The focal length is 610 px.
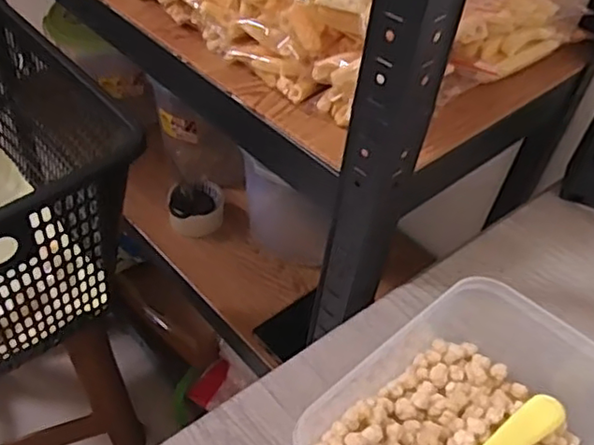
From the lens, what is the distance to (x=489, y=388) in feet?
1.493

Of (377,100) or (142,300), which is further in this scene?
(142,300)

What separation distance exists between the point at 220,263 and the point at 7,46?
1.719 ft

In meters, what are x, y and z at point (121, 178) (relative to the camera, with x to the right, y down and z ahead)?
(-0.191, -0.048, 0.642)

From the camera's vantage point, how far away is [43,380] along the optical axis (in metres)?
1.309

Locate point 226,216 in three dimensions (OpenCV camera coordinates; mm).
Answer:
(-114, -9, 961)

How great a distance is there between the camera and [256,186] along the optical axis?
3.019 ft

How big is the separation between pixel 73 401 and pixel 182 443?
3.568 ft

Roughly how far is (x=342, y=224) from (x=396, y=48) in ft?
0.547

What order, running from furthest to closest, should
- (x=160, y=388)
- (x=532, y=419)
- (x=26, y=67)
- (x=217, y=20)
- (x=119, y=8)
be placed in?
(x=160, y=388)
(x=26, y=67)
(x=119, y=8)
(x=217, y=20)
(x=532, y=419)

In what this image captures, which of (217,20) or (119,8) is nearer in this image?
(217,20)

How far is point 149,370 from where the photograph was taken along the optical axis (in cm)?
127.3

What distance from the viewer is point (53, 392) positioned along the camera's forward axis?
1332mm

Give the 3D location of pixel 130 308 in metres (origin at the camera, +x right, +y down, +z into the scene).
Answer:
(-0.364, 0.189, 1.283)

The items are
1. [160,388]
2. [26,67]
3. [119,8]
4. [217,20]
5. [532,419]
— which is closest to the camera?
[532,419]

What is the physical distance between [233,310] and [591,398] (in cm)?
50.3

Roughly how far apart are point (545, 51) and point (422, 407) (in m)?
0.358

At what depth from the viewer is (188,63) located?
2.020ft

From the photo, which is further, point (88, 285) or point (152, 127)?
point (152, 127)

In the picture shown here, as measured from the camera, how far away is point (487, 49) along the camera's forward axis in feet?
1.970

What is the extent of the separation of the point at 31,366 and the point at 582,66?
3.826ft

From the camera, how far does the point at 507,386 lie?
1.504 feet

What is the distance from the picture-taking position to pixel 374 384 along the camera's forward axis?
45.2 cm
